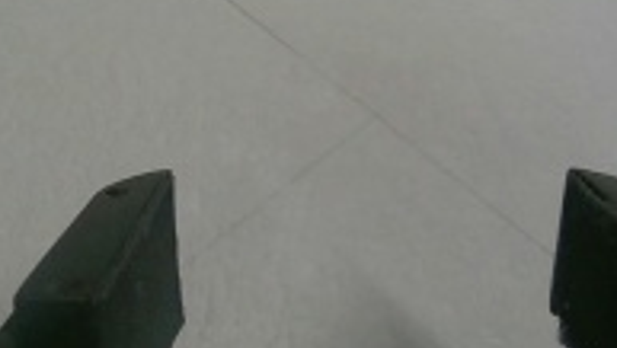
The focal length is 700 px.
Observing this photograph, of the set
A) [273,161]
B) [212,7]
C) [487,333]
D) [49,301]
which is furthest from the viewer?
[212,7]

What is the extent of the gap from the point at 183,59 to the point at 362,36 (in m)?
0.05

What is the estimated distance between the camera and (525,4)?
19.5 cm

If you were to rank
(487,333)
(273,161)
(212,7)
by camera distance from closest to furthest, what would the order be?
1. (487,333)
2. (273,161)
3. (212,7)

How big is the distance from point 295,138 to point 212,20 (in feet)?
0.15

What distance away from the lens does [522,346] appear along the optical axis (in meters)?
0.14

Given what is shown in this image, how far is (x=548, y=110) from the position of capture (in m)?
0.17

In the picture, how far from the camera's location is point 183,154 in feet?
0.54

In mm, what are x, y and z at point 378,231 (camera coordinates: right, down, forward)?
(16, 13, 155)

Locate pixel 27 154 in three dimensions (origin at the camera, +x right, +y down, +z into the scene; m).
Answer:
(-0.067, -0.005, 0.165)

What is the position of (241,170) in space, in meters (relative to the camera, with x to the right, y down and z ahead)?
(-0.016, -0.001, 0.163)

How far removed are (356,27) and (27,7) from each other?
3.58 inches

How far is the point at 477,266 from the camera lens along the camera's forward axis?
150 mm

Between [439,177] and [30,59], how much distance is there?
0.359 feet

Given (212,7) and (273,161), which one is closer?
(273,161)

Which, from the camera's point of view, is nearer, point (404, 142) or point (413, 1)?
point (404, 142)

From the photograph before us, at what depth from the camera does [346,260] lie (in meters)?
0.15

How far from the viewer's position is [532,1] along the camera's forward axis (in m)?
0.20

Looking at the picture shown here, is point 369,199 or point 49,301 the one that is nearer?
point 49,301

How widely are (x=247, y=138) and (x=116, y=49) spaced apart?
46mm

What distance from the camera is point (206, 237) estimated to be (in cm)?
15.3

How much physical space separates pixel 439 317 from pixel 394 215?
26 mm

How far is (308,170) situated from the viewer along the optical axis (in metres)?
0.16
